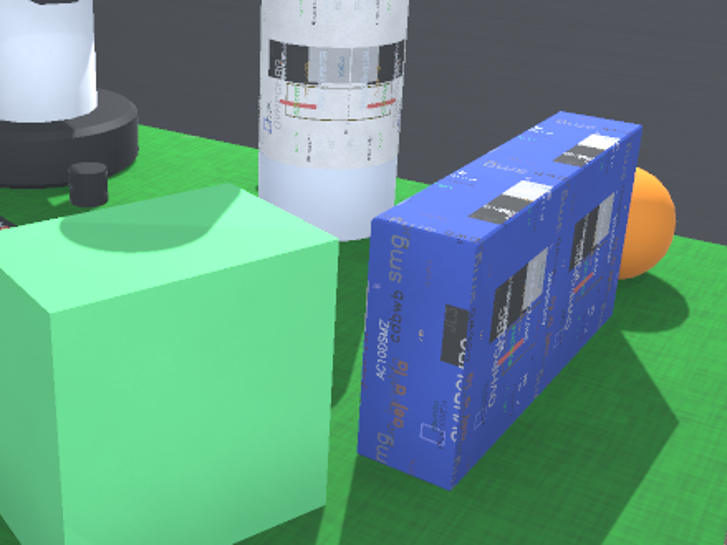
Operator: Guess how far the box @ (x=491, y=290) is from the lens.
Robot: About 33.4 cm.
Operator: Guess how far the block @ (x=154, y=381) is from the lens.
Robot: About 27.3 cm.
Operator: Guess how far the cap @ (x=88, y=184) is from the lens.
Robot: About 56.3 cm.
